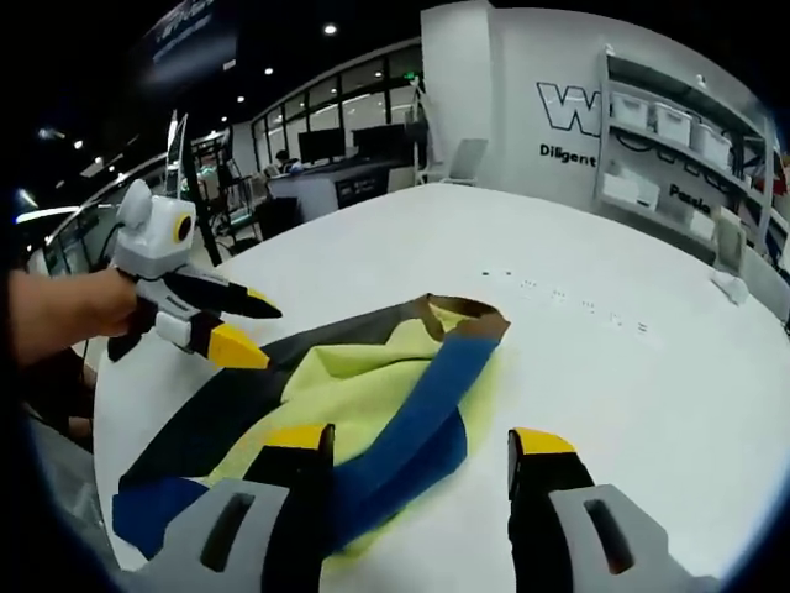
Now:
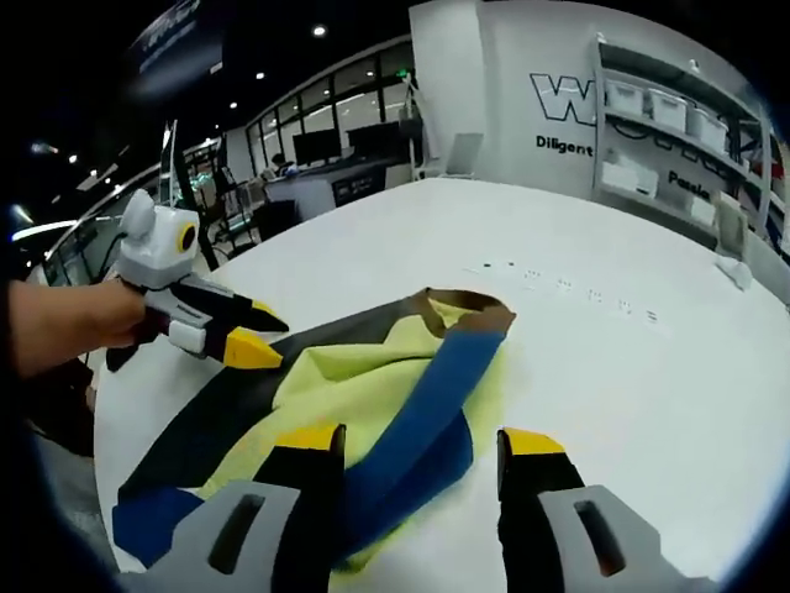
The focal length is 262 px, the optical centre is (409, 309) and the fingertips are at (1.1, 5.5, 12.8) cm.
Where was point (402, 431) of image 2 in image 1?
[402, 427]
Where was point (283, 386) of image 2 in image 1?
[292, 380]
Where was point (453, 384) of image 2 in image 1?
[450, 385]
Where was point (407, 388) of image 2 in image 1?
[407, 388]
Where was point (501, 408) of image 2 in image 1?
[494, 408]
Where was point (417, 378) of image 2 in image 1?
[417, 379]
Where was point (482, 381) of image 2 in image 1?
[476, 383]
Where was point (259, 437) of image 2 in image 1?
[264, 431]
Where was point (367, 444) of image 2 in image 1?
[370, 437]
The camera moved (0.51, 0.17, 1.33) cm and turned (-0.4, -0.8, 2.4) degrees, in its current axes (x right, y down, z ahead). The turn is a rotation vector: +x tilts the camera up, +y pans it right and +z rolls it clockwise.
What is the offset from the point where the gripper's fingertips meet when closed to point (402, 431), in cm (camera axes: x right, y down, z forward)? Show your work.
Match in image 1: (402, 427)
Lens distortion: small
Without the rotation = (402, 427) rotated by (0.4, 0.8, -2.4) degrees = (411, 425)
Shift in x = 411 − 402 = 9 px, too small to triangulate
Depth ≈ 12.3 cm
Right of the camera ≈ -0.3 cm
Down from the camera ≈ 6.2 cm
Offset = (right, down, depth) − fingertips = (-0.3, 6.2, 12.3) − (1.1, 5.5, 12.8) = (-1.4, 0.7, -0.5) cm
Between the fingers? yes
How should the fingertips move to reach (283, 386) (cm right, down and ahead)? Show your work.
Match in image 1: (292, 380)
Lens distortion: too large to triangulate
Depth ≈ 16.1 cm
Right of the camera ≈ -8.8 cm
Down from the camera ≈ 5.3 cm
Offset = (right, down, depth) − fingertips = (-8.8, 5.3, 16.1) − (1.1, 5.5, 12.8) = (-9.9, -0.2, 3.3) cm
Between the fingers? no
